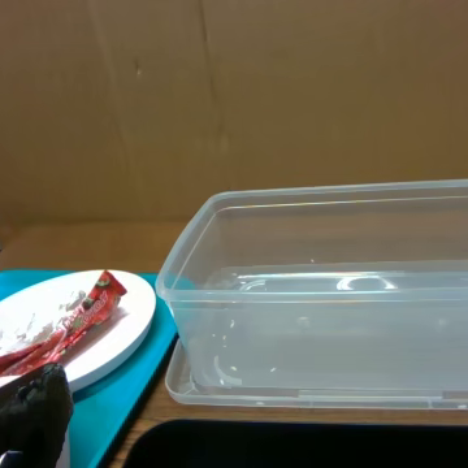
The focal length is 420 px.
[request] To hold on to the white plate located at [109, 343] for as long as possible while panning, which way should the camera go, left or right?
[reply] Left
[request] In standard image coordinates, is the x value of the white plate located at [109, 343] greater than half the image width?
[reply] No
